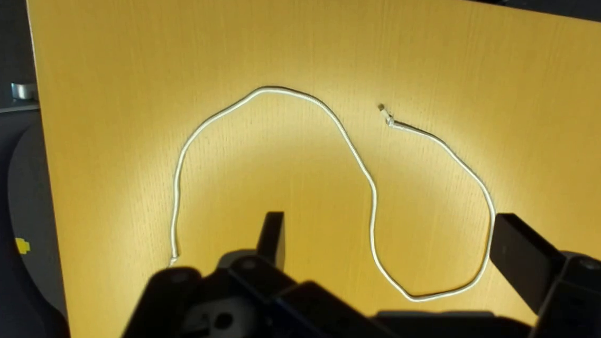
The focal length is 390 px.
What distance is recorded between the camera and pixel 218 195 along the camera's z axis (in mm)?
556

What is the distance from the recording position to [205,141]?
52.5 cm

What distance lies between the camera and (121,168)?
54.6 cm

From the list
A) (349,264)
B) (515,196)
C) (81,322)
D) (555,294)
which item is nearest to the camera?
(555,294)

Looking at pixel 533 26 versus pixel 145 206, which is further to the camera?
pixel 145 206

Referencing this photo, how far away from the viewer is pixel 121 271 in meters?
0.618

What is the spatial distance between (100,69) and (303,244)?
35.6cm

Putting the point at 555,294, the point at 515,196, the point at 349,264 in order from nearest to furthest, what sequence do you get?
the point at 555,294, the point at 515,196, the point at 349,264

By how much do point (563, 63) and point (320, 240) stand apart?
15.45 inches

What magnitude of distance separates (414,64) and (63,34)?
42.2cm

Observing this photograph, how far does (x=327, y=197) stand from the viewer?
1.804ft

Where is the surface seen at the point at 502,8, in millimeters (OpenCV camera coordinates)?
(234, -186, 441)

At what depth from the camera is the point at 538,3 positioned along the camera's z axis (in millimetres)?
435

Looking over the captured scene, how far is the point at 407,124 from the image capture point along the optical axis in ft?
1.652

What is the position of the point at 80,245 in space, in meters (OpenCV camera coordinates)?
(-0.333, 0.116, 0.602)

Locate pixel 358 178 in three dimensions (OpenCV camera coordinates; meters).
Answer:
(0.080, 0.014, 0.537)

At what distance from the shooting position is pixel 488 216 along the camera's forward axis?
0.550 metres

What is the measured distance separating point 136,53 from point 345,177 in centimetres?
30.8

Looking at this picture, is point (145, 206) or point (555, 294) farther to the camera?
point (145, 206)

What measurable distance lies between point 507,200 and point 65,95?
608mm

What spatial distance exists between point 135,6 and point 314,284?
466 mm

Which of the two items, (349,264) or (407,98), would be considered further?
(349,264)

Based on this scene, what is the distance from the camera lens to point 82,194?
56.5 cm
